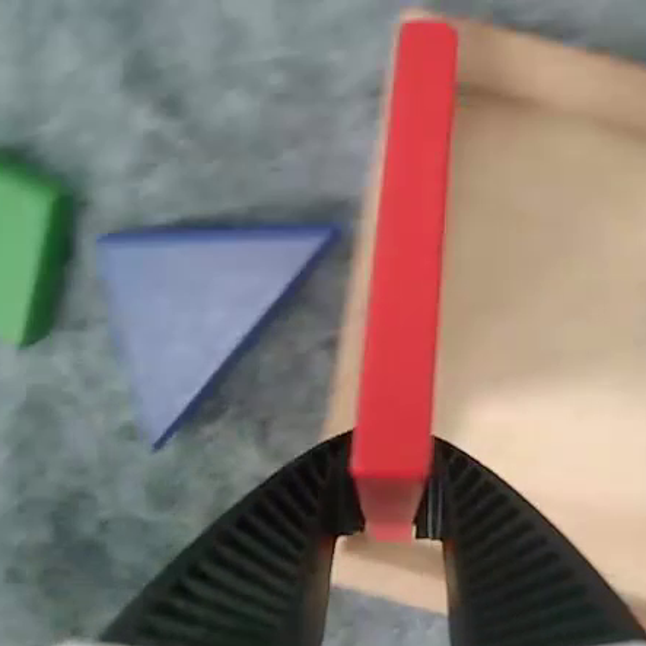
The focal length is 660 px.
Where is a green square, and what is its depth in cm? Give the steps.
Position in the image: (8, 241)
Edge pixels: (15, 159), (15, 343)
Size in pixels = 343 - 159 = 184 px
True size ≈ 3.9 cm
Distance = focal length × true size / size in pixels = 660 × 3.9 / 184 = 14.0 cm
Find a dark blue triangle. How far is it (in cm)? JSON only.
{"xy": [197, 299], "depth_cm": 13.7}
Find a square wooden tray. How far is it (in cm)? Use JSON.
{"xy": [642, 336], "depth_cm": 13.6}
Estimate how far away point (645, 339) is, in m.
0.14
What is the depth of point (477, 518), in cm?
10.3
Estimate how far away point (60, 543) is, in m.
0.17
